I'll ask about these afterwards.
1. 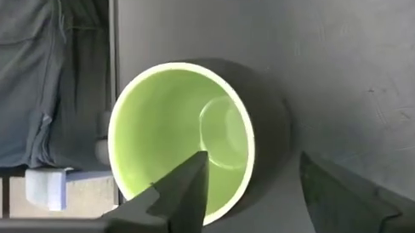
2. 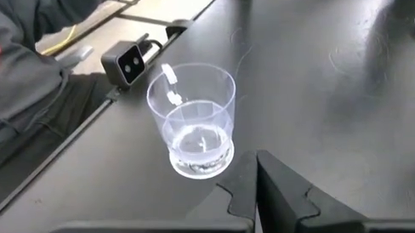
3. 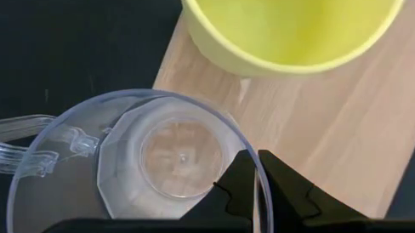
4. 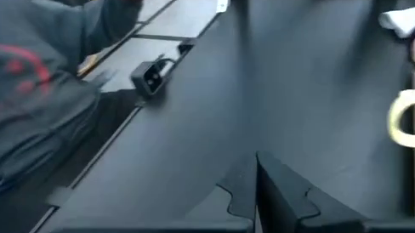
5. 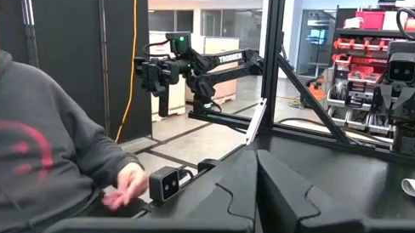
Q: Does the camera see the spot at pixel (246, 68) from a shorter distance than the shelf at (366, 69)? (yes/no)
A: yes
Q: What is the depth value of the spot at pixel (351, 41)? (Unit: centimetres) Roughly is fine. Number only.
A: 224
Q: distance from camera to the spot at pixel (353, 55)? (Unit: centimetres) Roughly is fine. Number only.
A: 227
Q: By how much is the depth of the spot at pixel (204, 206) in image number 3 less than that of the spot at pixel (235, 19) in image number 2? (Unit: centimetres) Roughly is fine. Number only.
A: 42
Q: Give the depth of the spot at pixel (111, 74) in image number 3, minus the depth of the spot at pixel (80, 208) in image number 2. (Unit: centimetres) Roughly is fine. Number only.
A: -3
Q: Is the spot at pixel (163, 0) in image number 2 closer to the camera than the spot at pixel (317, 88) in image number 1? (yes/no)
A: no
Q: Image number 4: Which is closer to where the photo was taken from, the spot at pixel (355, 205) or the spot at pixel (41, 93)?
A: spot at pixel (355, 205)
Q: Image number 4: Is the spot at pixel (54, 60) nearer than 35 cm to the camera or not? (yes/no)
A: no
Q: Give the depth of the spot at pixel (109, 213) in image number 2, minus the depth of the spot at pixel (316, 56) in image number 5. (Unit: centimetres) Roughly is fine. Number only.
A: -463
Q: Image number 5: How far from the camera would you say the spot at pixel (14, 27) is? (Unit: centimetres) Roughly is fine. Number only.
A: 184
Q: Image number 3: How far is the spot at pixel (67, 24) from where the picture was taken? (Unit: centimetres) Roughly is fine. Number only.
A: 22
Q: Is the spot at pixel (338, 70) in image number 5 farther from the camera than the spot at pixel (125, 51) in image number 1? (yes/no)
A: yes
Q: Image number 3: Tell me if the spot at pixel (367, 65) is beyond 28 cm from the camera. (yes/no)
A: no
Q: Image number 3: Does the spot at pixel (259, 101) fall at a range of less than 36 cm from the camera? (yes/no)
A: yes
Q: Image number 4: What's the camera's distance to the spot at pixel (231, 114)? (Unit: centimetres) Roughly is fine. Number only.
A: 41
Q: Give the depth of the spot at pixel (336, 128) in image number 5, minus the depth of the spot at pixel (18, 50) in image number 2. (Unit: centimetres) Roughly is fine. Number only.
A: 12
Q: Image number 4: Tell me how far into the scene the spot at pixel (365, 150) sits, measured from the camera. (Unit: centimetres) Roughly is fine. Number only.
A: 32
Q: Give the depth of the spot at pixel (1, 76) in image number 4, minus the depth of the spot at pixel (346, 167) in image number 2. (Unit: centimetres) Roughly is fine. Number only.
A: 35
